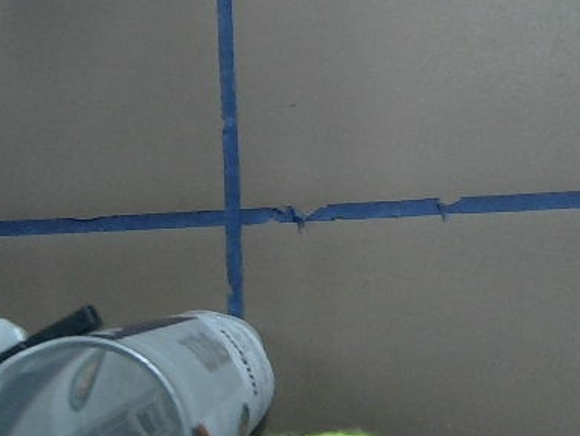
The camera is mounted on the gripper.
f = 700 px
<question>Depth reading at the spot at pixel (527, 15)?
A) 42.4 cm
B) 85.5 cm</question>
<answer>A</answer>
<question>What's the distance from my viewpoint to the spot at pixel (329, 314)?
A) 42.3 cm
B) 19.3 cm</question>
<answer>A</answer>
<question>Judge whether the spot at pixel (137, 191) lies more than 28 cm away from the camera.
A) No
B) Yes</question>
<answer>B</answer>
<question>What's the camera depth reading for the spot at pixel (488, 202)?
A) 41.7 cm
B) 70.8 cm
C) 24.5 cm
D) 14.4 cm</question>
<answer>A</answer>
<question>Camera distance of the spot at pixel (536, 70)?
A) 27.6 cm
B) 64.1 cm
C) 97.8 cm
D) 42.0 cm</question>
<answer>D</answer>
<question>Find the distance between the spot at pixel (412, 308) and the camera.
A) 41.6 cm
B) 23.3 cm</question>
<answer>A</answer>
